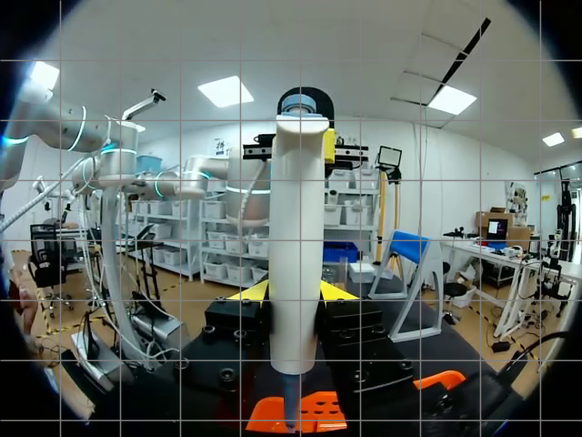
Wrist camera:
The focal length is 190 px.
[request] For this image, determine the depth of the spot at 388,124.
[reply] 258 centimeters
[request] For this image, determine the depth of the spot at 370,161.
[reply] 262 centimeters
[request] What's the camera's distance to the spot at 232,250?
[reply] 233 centimeters
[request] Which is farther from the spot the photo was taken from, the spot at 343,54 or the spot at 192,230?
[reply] the spot at 192,230
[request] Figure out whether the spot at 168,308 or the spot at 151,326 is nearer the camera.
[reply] the spot at 151,326
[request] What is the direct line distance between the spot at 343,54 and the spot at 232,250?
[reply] 260 centimeters
